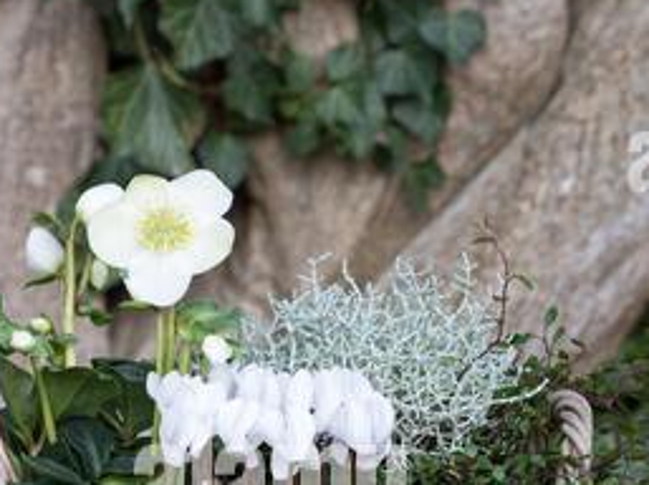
the white hellebore flower at <162, 233> est. width (feet): 0.2
depth at the white hellebore flower at <162, 233> (feet): 4.7
